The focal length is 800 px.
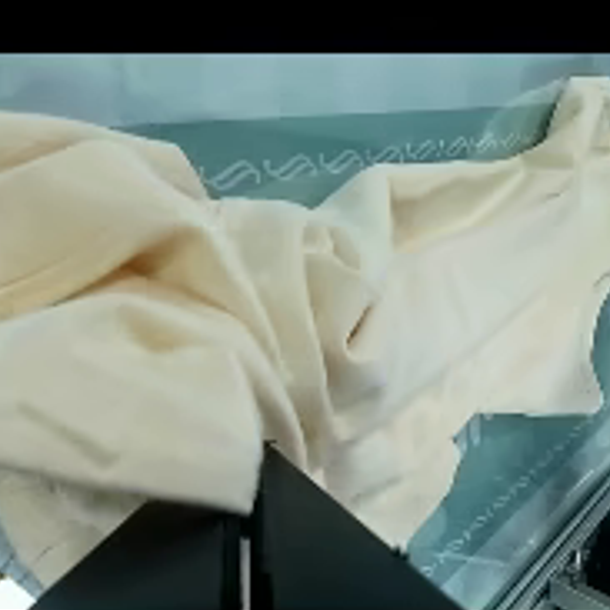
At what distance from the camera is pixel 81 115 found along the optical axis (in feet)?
0.759

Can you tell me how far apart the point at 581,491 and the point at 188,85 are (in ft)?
1.587

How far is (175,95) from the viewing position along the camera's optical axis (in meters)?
0.261

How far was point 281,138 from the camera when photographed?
1.006 ft

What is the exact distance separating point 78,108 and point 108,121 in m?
0.011

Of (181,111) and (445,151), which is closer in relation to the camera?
(181,111)

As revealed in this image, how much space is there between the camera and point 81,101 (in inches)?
9.11

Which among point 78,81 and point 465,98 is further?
point 465,98

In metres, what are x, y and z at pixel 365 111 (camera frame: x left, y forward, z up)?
(-0.026, 0.352, 0.083)

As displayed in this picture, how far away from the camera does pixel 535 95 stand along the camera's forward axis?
0.493 meters

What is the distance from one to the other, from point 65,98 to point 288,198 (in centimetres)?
10.6

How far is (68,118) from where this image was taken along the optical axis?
0.227 meters

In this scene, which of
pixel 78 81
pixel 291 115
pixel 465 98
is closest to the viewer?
pixel 78 81

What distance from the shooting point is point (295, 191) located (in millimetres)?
315

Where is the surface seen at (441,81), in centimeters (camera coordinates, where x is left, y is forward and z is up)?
(-6.7, 40.3, 10.9)

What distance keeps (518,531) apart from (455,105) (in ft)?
0.921

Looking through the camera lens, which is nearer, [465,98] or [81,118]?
[81,118]

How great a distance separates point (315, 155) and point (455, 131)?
121mm

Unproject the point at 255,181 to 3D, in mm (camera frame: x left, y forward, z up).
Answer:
(18, 296, 45)

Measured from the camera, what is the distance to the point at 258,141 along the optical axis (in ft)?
0.969

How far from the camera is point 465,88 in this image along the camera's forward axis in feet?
1.385

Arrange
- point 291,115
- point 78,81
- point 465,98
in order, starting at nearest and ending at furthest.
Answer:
point 78,81, point 291,115, point 465,98

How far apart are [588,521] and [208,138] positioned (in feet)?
1.559
